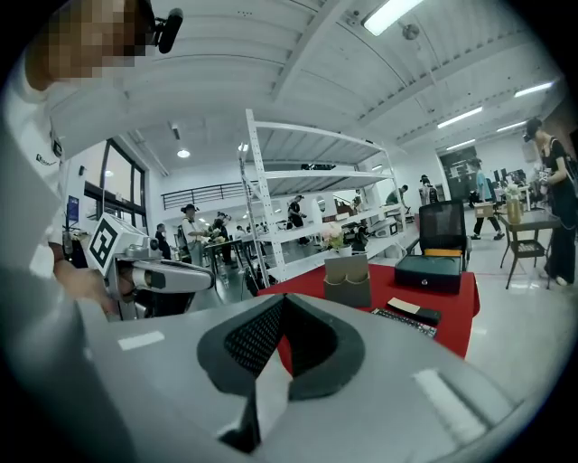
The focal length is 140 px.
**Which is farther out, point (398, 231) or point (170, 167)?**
Of point (398, 231) and point (170, 167), the more remote from the camera is point (170, 167).

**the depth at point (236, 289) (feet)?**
Seen from the camera, point (236, 289) lies at a depth of 6.7 feet.

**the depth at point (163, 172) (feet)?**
Seen from the camera, point (163, 172) lies at a depth of 15.5 feet.

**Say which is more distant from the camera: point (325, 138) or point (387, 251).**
Between point (325, 138) and point (387, 251), the greater distance from the camera belongs to point (387, 251).

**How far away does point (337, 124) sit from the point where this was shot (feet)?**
From the viewpoint of this photo, point (337, 124) is 6.7 feet away.

